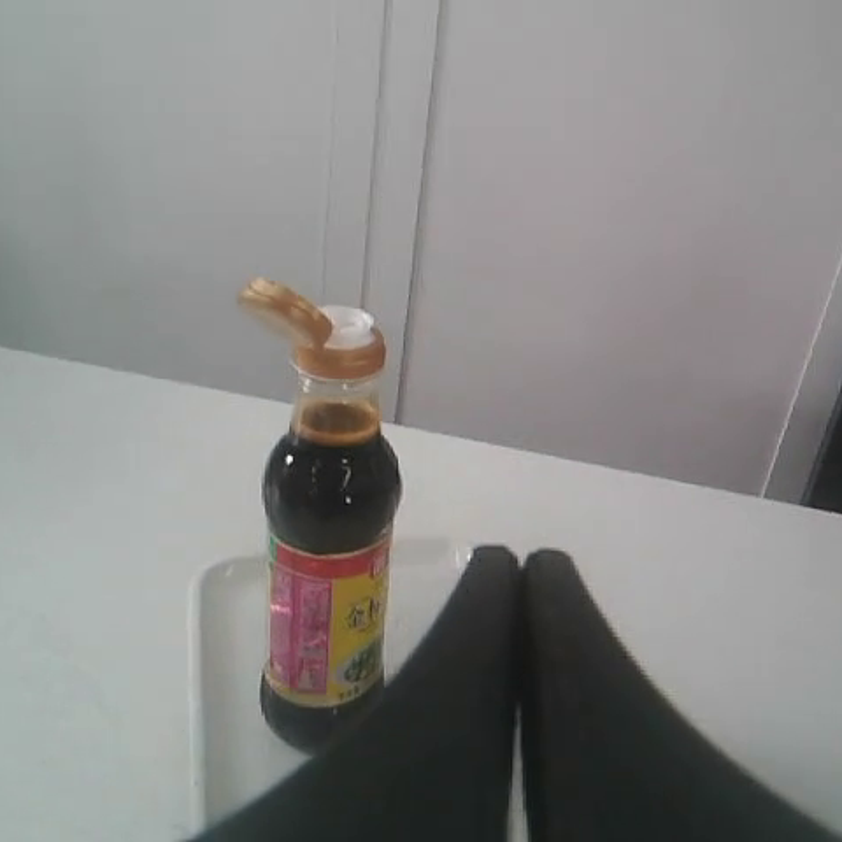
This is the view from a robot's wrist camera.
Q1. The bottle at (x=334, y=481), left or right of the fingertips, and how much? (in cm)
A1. 8.1 to the left

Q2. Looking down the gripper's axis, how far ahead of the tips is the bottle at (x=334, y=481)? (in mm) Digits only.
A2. 251

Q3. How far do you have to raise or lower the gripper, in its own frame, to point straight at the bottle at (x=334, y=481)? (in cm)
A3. 10.6 down

